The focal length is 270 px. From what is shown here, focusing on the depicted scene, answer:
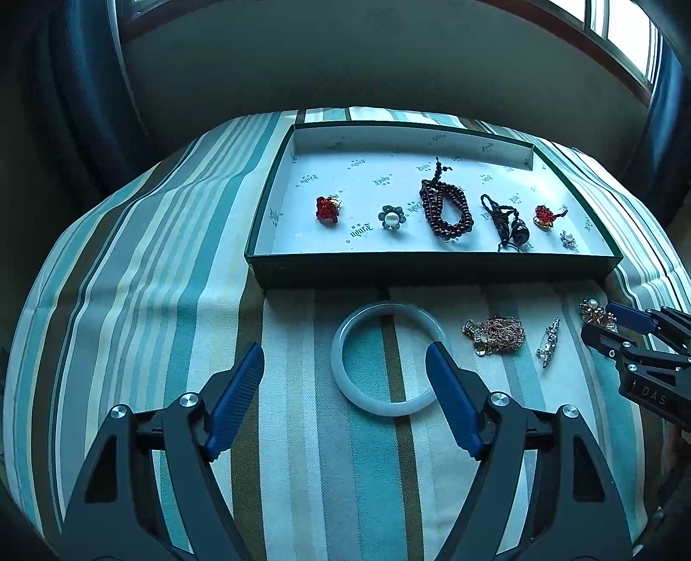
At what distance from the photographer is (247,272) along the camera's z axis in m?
0.187

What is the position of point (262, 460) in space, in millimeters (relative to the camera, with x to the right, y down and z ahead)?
(-44, 97, 113)

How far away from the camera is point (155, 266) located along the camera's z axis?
193mm

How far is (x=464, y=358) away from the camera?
146mm

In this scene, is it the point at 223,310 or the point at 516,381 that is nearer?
the point at 516,381

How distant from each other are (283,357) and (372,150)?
0.255 meters

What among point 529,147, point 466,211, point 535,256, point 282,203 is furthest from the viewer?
point 529,147

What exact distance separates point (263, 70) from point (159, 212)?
55.8 cm

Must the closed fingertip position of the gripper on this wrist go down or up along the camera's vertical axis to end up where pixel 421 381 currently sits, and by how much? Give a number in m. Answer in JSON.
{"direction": "down", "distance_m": 0.024}

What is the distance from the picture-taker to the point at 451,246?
199 millimetres

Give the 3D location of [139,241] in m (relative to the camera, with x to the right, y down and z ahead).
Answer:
(-0.214, -0.038, 0.214)

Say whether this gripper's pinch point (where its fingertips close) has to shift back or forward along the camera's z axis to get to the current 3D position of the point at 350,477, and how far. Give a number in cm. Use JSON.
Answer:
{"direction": "back", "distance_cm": 2.2}

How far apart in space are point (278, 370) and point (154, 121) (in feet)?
2.933

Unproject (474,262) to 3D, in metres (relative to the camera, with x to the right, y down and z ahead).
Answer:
(0.082, -0.011, 0.154)

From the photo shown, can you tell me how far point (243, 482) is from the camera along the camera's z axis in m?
0.104

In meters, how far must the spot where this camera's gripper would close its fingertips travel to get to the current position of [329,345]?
0.026

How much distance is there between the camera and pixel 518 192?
251mm

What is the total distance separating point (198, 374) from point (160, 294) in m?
0.079

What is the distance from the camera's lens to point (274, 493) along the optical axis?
10.2cm

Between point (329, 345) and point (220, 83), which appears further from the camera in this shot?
point (220, 83)

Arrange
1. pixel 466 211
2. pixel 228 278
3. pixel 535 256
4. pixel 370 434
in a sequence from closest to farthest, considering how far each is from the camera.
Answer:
pixel 370 434 < pixel 535 256 < pixel 228 278 < pixel 466 211

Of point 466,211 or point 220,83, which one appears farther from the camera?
point 220,83

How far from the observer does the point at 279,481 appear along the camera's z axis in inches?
4.19

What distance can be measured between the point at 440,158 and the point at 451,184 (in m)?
0.058

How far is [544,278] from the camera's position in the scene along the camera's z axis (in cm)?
17.3

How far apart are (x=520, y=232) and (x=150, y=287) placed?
12.52 inches

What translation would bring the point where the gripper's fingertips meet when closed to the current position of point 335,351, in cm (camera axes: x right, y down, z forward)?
(-0.5, 0.5, 1.2)
